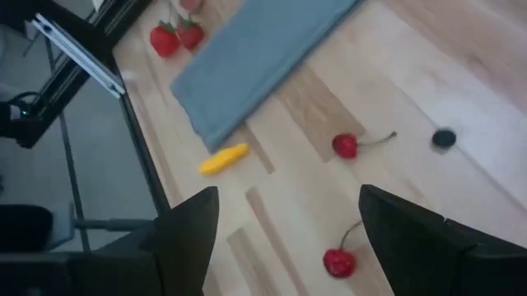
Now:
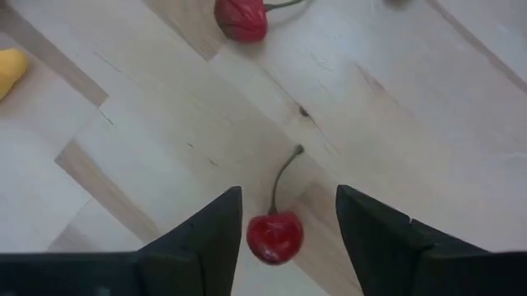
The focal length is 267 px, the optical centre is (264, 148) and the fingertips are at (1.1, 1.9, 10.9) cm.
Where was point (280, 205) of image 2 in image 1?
[347, 249]
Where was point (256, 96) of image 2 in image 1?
[346, 186]
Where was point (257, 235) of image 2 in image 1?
[329, 259]
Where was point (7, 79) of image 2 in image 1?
[239, 155]
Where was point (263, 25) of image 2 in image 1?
[354, 153]
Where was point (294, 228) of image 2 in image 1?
[350, 261]
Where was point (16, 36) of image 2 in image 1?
[246, 137]
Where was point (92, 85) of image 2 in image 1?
[270, 165]
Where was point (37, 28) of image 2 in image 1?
[254, 134]
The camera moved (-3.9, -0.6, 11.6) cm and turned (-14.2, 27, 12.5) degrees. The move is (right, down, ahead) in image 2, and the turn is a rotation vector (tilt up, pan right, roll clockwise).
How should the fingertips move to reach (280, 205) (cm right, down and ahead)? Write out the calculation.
Same point in image 1: (347, 249)
Lens distortion: small
Without the rotation = (347, 249) rotated by (14.2, -27, -12.5) degrees = (229, 170)
Shift in x = 229 - 280 = -51 px
Pixels from centre = 229 - 264 = -35 px
Depth = (focal length · move right - pixels from centre · move ahead) / shift = (267 · (-3.9) - (-35) · 11.6) / (-51) = (-1041.3 - (-406)) / (-51) = -635.3 / (-51) = 12.5 cm
Right of the camera = (x - centre x) · depth / focal length = (280 - 264) · 12.5 / 267 = 0.7 cm
Down from the camera = (y - centre y) · depth / focal length = (205 - 148) · 12.5 / 267 = 2.7 cm
From the fingertips = (right, down, depth) - fingertips = (0.7, 2.7, 12.5) - (1.1, 1.9, 10.9) = (-0.4, 0.8, 1.6) cm
Would closing now pinch that exact spot? maybe
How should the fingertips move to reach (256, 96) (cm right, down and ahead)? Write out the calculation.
Same point in image 1: (346, 186)
Lens distortion: small
Without the rotation = (346, 186) rotated by (14.2, -27, -12.5) degrees = (216, 114)
Shift in x = 216 - 256 = -40 px
Pixels from centre = 216 - 264 = -48 px
Depth = (focal length · move right - pixels from centre · move ahead) / shift = (267 · (-3.9) - (-48) · 11.6) / (-40) = (-1041.3 - (-556.8)) / (-40) = -484.5 / (-40) = 12.1 cm
Right of the camera = (x - centre x) · depth / focal length = (256 - 264) · 12.1 / 267 = -0.4 cm
Down from the camera = (y - centre y) · depth / focal length = (96 - 148) · 12.1 / 267 = -2.4 cm
From the fingertips = (right, down, depth) - fingertips = (-0.4, -2.4, 12.1) - (1.1, 1.9, 10.9) = (-1.5, -4.3, 1.2) cm
Would closing now pinch that exact spot? no
